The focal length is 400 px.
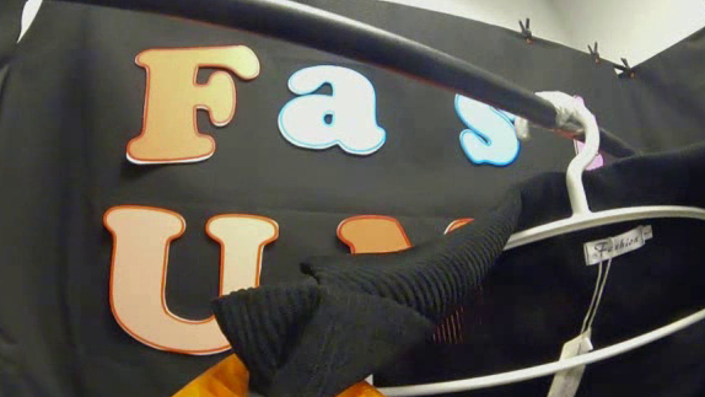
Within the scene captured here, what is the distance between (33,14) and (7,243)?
2.312 ft

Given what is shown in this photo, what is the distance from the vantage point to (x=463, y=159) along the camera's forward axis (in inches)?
32.42

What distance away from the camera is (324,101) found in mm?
820

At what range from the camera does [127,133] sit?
27.42 inches

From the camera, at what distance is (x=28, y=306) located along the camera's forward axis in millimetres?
551

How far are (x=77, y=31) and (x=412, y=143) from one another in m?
0.867

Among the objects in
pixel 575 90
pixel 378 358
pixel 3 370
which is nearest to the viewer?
pixel 378 358

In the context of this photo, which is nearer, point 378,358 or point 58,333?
point 378,358

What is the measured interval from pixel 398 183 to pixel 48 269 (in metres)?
0.747

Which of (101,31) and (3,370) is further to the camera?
(101,31)

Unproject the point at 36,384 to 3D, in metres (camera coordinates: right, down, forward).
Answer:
(-0.598, 0.461, 0.515)

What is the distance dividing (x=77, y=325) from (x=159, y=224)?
12.01 inches

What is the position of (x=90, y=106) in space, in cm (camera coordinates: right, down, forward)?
(-55.9, -21.9, 68.5)

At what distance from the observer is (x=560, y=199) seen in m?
0.220

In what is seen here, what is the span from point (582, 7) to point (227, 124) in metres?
2.094

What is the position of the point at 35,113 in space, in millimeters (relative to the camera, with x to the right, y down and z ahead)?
(-676, -195, 623)

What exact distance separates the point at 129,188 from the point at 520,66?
3.200 feet

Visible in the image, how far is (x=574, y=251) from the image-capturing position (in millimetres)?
191

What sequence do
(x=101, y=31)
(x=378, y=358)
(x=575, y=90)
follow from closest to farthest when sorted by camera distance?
(x=378, y=358) → (x=101, y=31) → (x=575, y=90)

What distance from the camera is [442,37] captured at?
0.914 metres

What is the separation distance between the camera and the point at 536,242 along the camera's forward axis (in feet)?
0.653

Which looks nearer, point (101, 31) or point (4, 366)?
point (4, 366)

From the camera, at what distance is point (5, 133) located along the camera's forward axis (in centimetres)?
57.3
